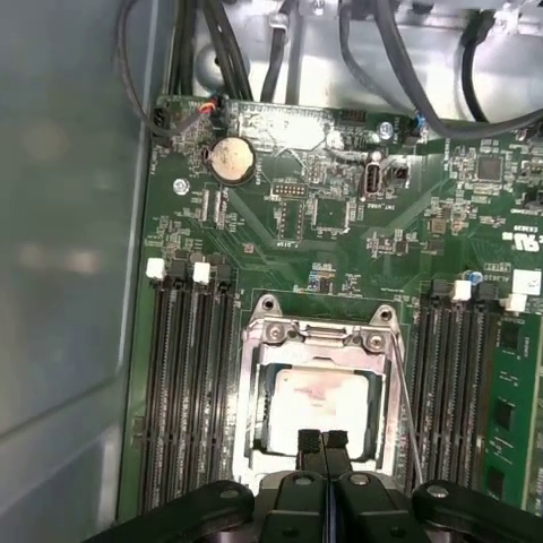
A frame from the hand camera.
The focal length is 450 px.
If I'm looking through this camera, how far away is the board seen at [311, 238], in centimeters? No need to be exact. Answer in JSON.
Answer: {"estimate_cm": 21}
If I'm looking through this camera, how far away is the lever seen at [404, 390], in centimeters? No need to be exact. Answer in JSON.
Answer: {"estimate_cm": 21}
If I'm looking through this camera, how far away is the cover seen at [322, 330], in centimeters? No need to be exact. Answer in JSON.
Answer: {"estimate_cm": 21}
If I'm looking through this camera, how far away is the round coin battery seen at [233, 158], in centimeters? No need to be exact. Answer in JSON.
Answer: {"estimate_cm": 21}
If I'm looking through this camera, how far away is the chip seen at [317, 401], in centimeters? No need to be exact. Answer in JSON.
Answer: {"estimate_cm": 20}
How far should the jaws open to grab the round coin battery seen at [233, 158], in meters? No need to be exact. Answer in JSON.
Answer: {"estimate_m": 0.02}
